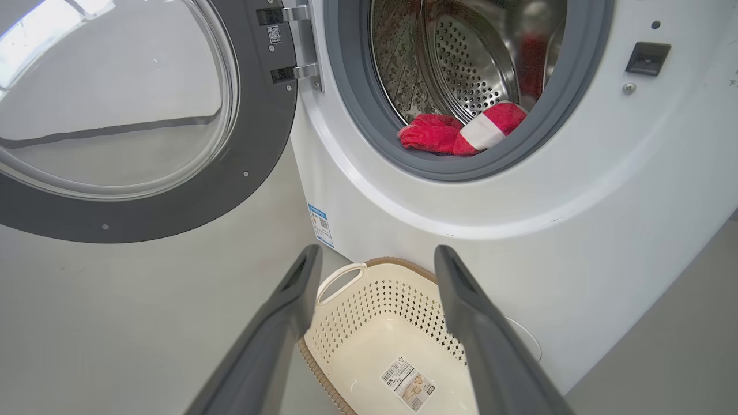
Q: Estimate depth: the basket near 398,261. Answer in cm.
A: About 51.2 centimetres
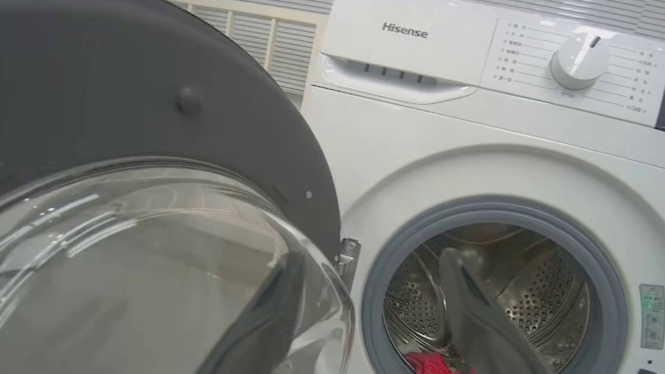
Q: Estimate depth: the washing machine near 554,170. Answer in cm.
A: About 38.2 centimetres
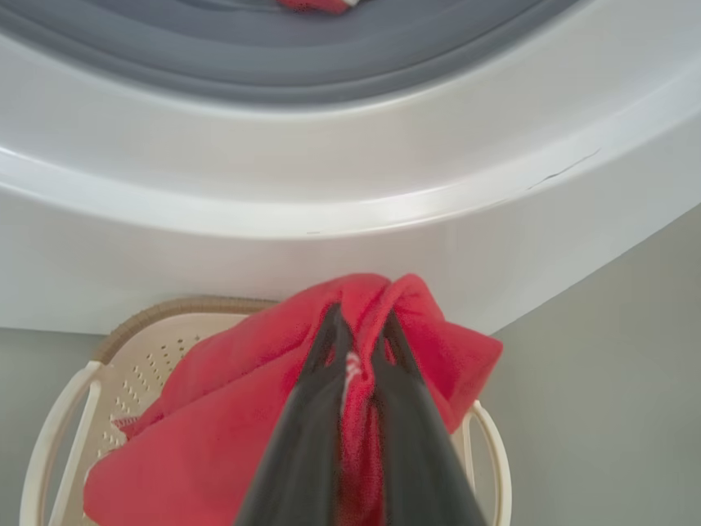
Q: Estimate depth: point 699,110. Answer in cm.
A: About 18.8 centimetres
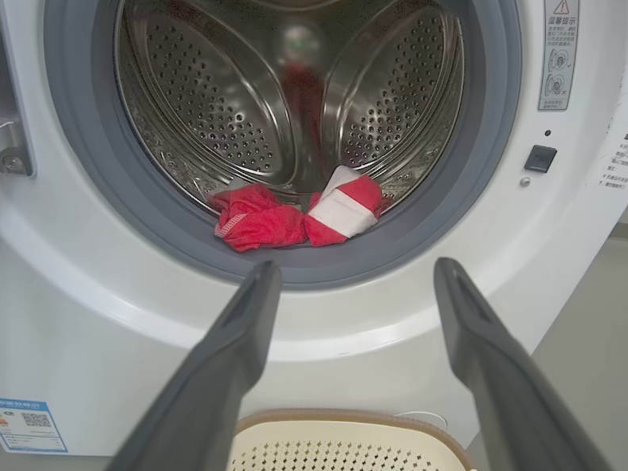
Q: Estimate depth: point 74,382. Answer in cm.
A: About 41.4 centimetres
